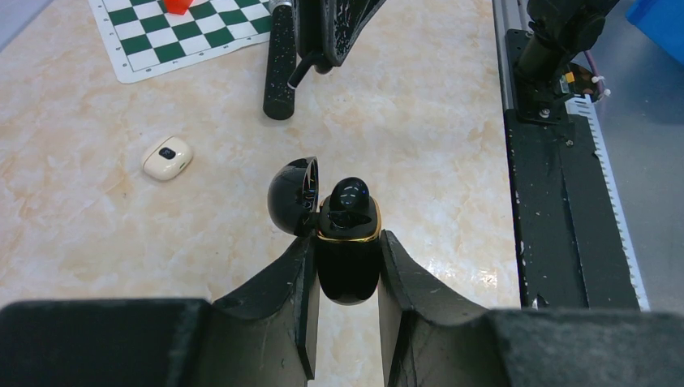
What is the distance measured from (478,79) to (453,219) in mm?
246

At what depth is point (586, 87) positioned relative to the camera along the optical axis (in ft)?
1.684

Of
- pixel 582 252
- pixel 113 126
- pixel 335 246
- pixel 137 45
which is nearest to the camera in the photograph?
pixel 335 246

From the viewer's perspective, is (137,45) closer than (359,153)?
No

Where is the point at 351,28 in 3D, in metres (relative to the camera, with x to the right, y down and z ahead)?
(0.005, -0.090, 0.191)

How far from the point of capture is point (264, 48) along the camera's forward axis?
0.524 metres

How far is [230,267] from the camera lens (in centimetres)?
35.6

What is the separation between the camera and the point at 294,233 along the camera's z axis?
4.66 inches

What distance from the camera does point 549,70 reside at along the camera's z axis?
478 mm

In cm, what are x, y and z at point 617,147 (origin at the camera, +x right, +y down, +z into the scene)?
(37.0, -6.2, 46.0)

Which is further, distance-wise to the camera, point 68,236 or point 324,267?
point 68,236

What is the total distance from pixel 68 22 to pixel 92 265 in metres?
0.410

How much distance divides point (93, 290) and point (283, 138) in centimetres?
25.5

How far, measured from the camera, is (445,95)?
0.497 m

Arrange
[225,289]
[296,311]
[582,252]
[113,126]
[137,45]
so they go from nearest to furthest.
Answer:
[296,311] < [225,289] < [582,252] < [113,126] < [137,45]

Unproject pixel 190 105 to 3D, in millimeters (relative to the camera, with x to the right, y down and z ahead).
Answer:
(-199, -115, 461)

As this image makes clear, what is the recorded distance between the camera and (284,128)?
449 mm

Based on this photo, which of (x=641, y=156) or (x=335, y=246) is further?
(x=641, y=156)

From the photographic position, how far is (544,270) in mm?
369

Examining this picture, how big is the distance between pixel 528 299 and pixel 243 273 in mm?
292

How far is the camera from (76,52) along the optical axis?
0.499 metres

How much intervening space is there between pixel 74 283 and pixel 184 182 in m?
0.142

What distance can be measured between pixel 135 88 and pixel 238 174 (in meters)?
0.204
